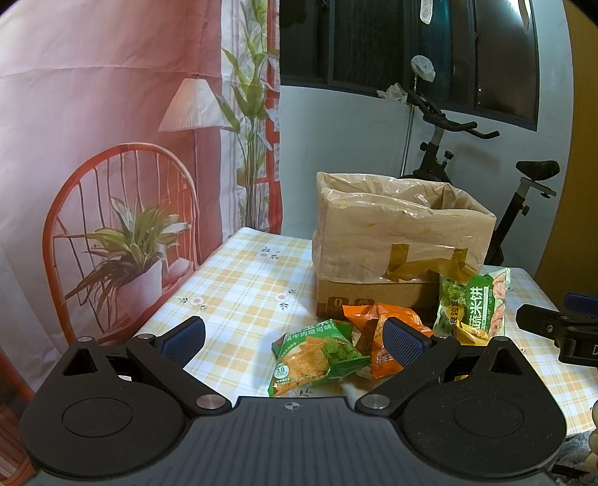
Please tell me the depth of the desk seen at [239, 283] as seen from the camera. Use cm. No need to be exact. Number only.
57
Which is closer to the camera if you compare pixel [262, 72] and the green chip packet seen at [318, 354]?
green chip packet seen at [318, 354]
What margin of depth does pixel [387, 132] have over pixel [141, 228] in cm? No need to be exact. Number only.
113
distance from camera to pixel [101, 314] in cm? No need to be exact. Number only.
40
